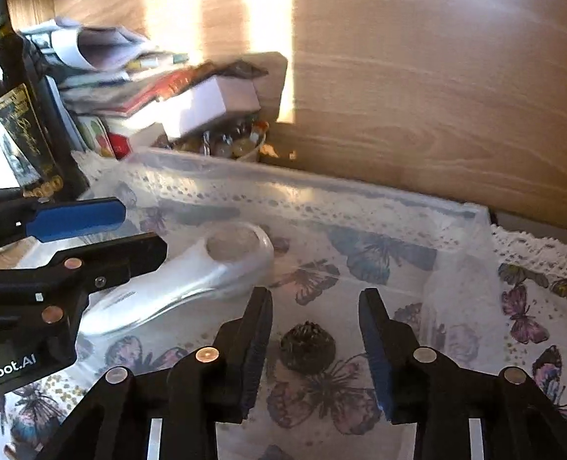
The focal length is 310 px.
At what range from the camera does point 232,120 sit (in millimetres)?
266

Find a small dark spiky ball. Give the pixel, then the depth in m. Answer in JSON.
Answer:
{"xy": [307, 341], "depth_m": 0.174}

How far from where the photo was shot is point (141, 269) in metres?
0.12

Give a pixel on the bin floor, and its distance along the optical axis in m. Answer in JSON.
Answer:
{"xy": [371, 300], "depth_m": 0.102}

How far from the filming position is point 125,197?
26.9 cm

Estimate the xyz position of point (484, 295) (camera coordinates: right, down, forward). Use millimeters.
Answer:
(146, 50, 185)

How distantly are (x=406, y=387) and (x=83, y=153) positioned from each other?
1.060 ft

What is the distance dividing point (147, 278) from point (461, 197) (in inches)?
11.67

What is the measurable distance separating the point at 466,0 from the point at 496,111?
0.10 m

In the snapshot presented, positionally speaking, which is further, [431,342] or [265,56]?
[265,56]

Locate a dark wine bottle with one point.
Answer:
(19, 104)

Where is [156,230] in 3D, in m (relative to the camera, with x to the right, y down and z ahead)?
(-0.113, 0.001, 0.253)

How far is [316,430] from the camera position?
0.14 meters

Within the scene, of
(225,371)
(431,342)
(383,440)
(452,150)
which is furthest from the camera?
(452,150)

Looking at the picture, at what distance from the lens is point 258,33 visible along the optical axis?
24.5 cm

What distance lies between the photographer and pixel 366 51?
0.22m

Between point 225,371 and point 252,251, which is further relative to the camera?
point 252,251

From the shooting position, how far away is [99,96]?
0.702 ft

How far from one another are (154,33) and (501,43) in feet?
1.15

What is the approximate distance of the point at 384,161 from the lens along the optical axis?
0.951 ft
